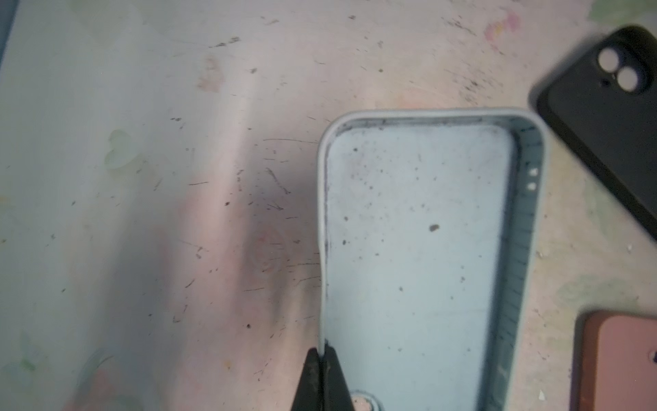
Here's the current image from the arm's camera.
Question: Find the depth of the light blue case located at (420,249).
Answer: Roughly 10.6 centimetres

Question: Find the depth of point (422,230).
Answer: Roughly 10.5 centimetres

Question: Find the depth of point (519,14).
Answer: Roughly 17.6 centimetres

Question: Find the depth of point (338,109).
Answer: Roughly 18.7 centimetres

